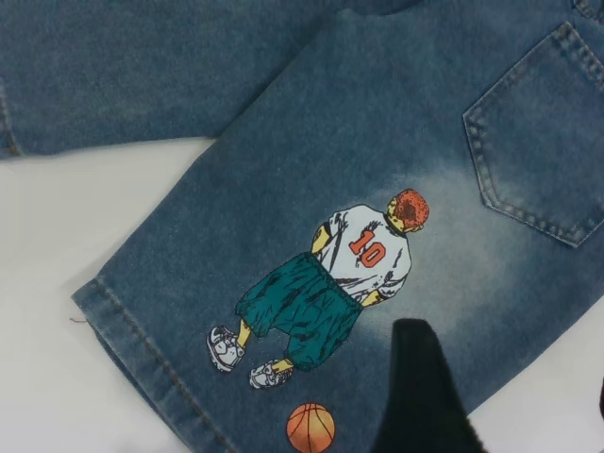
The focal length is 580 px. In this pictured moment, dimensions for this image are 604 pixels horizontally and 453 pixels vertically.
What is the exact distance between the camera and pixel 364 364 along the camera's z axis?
0.347 meters

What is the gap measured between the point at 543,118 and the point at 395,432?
1.159 ft

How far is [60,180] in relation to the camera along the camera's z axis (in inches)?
13.66

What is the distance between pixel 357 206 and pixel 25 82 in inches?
8.38

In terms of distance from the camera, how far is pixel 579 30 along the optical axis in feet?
1.298

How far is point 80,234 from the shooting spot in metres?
0.342

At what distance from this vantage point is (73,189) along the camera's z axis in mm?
347

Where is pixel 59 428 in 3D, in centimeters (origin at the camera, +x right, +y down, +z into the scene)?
(-13.6, 10.8, 32.1)

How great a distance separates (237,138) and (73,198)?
0.104 metres

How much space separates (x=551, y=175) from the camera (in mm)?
385

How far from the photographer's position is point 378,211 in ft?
1.205

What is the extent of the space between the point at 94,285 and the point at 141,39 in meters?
0.157

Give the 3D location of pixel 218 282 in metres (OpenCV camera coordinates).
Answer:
(-0.053, 0.030, 0.346)

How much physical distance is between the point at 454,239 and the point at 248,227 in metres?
0.132

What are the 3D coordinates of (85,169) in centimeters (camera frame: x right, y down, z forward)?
(-13.4, -3.9, 35.1)

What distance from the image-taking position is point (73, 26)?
1.177 feet

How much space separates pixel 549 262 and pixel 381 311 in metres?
0.118

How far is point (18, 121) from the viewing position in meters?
0.344
